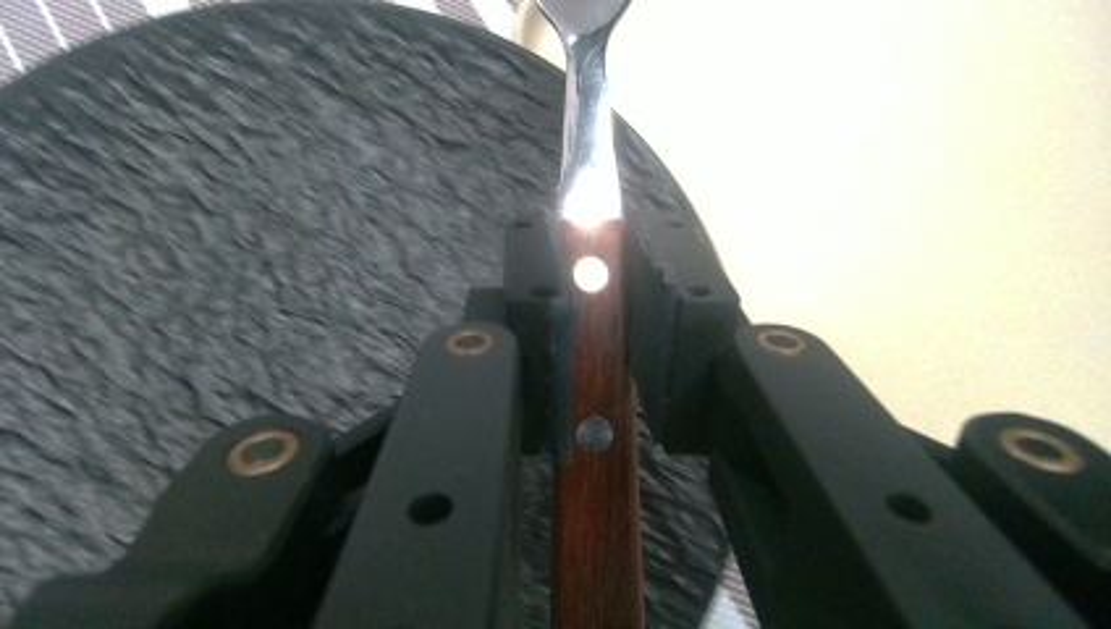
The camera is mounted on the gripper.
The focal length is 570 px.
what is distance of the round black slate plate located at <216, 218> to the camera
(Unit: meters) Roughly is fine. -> approximately 0.15 meters
